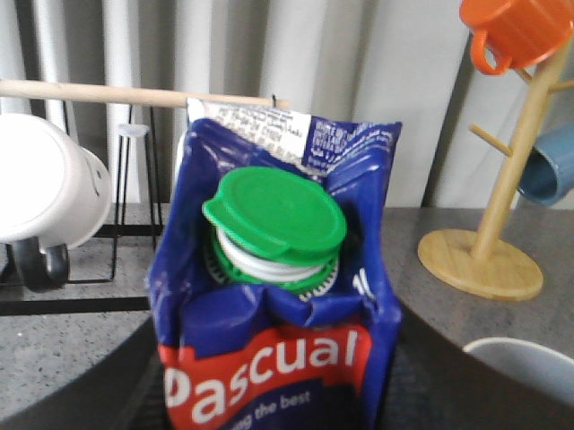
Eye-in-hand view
What depth does the camera see the spot at pixel 91,323 at (cm)?
35.6
What depth does the camera see the spot at pixel 369,277 at (cm)?
8.6
What depth does the camera see the spot at pixel 448,56 at (cm)?
52.4
What depth does the camera see the spot at pixel 169,202 at (cm)?
56.4
What depth does the camera see the spot at pixel 48,382 at (cm)?
30.2
What depth does the camera see the spot at pixel 380,266 at (cm)?
8.5
If I'm looking through this camera, how far away is the spot at pixel 417,407 (cm)?
7.4
